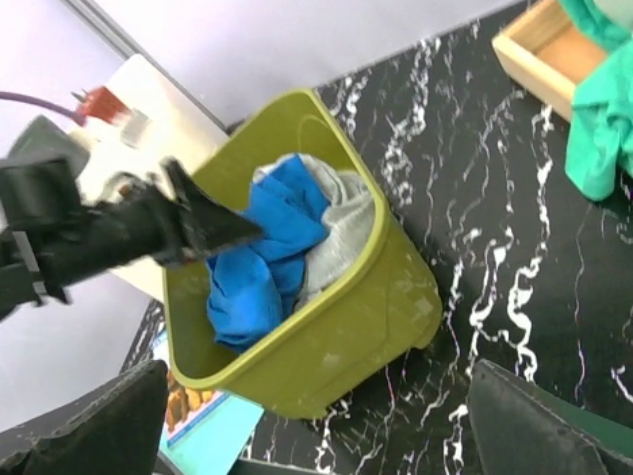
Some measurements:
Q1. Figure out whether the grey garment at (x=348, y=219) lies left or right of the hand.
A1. Right

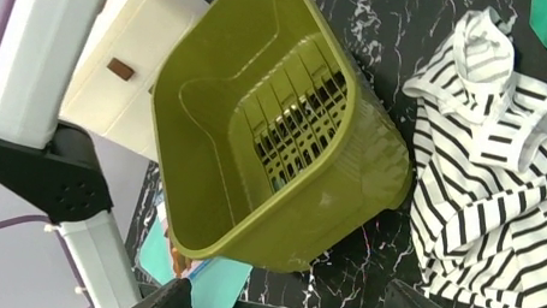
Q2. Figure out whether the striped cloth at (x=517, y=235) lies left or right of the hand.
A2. Right

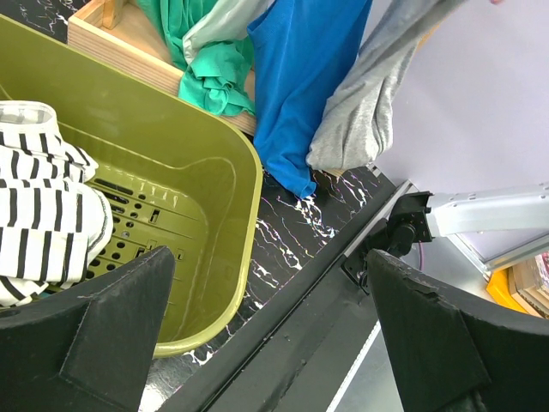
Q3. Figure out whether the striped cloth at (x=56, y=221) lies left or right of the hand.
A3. Left

